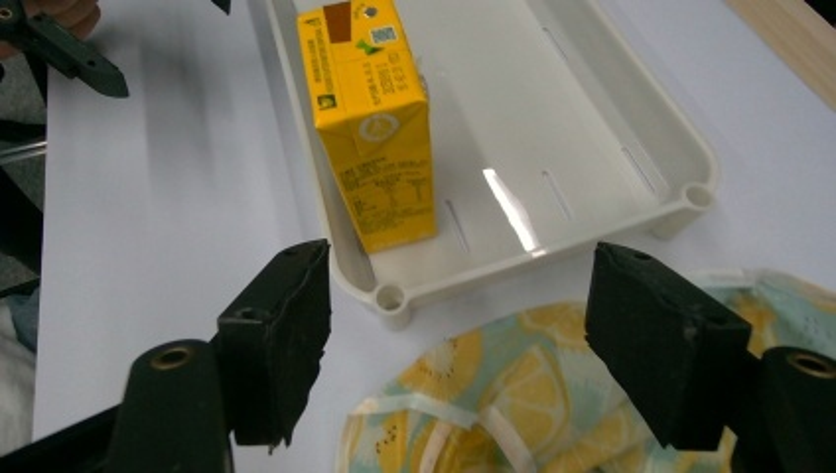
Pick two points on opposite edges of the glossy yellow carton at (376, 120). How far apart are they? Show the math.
Actual span ≈ 3.9 cm
Edges: (320, 137), (426, 107)
Span in pixels = √((426 − 320)² + (137 − 107)²) = 110 px
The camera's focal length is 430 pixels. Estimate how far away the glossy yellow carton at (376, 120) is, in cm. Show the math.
Distance from the camera = focal length × actual span / span in pixels = 430 × 3.9 / 110 = 15.2 cm
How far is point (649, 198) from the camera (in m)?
0.247
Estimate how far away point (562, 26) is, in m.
0.301
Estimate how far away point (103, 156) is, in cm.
27.8
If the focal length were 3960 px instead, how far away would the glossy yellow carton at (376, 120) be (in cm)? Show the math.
Distance from the camera = focal length × actual span / span in pixels = 3960 × 3.9 / 110 = 140.4 cm
